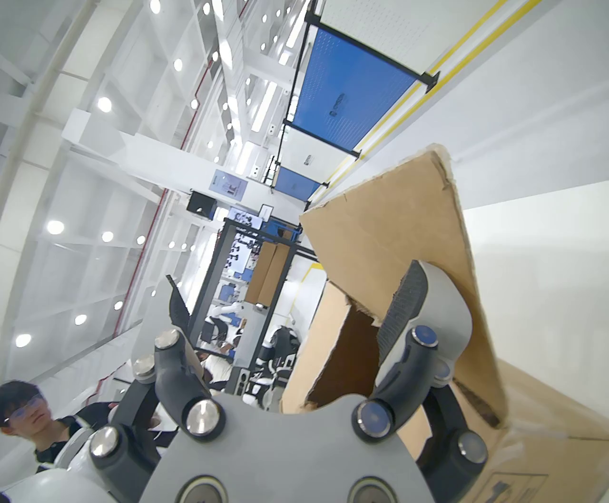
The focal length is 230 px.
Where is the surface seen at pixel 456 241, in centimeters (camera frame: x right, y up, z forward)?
(5.7, 0.5, 8.2)

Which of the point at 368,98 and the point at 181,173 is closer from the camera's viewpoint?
the point at 368,98

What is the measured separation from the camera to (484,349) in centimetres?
9.3

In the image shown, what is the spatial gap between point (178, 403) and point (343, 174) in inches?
144.30

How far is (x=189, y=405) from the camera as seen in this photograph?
64 millimetres

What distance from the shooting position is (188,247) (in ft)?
19.219

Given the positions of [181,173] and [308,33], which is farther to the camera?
[181,173]

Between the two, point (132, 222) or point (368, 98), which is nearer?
point (368, 98)

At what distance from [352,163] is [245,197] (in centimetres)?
210.2

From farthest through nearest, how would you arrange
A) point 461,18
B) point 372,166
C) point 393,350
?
point 372,166
point 461,18
point 393,350

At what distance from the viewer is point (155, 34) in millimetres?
3366

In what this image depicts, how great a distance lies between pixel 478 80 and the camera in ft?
4.358

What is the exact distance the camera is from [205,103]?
4.886 metres

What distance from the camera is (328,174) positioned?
3.975 metres

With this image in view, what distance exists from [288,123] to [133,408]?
3.481 metres

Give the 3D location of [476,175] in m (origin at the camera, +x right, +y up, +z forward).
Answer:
(0.917, 0.418, 1.146)

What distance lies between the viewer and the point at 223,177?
166.09 inches

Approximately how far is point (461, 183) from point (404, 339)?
1509 mm

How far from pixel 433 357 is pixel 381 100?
2757 mm

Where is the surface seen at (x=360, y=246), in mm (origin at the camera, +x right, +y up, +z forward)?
(40, 5, 152)

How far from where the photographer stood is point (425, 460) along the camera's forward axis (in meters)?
0.067

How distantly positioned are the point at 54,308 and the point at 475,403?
5421mm

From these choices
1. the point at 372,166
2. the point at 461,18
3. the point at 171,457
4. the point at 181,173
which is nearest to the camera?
the point at 171,457
